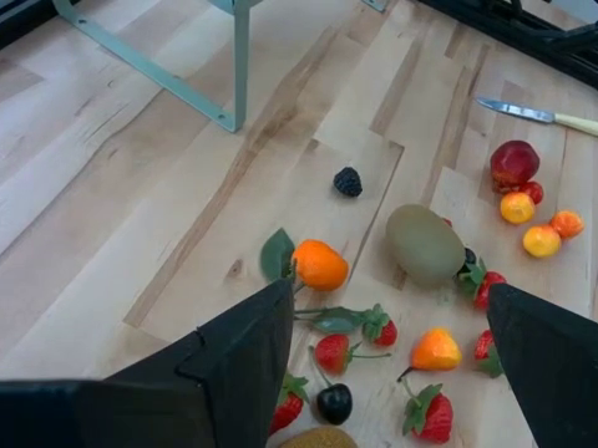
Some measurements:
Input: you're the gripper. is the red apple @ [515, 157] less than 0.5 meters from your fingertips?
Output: Yes
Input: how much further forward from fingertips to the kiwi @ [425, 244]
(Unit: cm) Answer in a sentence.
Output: Measured along the approach axis, the fingertips are short of the kiwi @ [425, 244] by 19.8 centimeters.
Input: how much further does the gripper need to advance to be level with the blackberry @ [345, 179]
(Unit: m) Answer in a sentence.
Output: Along the gripper's pointing direction, the blackberry @ [345, 179] lies ahead of the fingertips by 0.254 meters.
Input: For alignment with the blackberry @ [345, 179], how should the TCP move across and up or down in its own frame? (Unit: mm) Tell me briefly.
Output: It's 20 millimeters to the left and 27 millimeters down.
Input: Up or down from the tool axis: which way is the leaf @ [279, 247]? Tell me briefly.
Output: Shift down.
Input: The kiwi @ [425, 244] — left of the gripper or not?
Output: No
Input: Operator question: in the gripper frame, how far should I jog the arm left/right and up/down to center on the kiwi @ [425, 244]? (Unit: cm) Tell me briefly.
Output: Shift 4.4 centimeters to the right and 6.6 centimeters down.
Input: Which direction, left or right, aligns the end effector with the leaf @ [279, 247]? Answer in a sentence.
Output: To grasp the leaf @ [279, 247], the jaws have to slide left.
